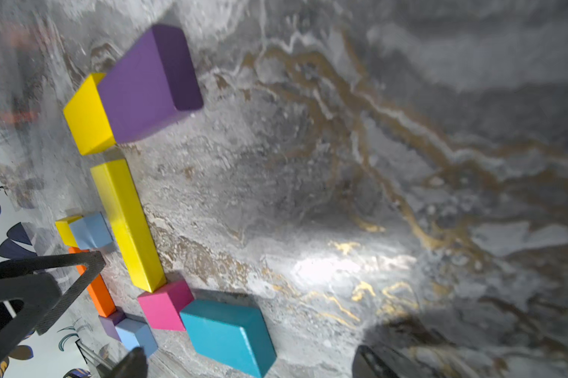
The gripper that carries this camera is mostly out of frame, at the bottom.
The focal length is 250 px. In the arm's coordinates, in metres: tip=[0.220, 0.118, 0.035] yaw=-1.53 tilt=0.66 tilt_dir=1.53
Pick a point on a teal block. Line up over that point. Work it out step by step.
Teal block: at (226, 333)
Spot straight below the gripper: (294, 312)
Error right in the picture ≈ -0.031 m
Error up in the picture ≈ -0.021 m
Picture right, in the arm's axes = (cos(yaw), sin(yaw)) = (cos(-1.53), sin(-1.53)) = (0.041, -0.999)
Picture up, in the arm's axes = (-sin(yaw), cos(yaw)) = (0.999, 0.041)
Move = error right × picture right + error up × picture up = -0.031 × (0.041, -0.999) + (-0.021) × (0.999, 0.041) = (-0.022, 0.030) m
New position = tip + move = (0.220, 0.118) + (-0.022, 0.030) = (0.198, 0.148) m
Distance to move = √((-0.022)² + 0.030²) = 0.037 m
Lined up before moving (within 0.02 m)? 0.037 ≥ 0.02, so no
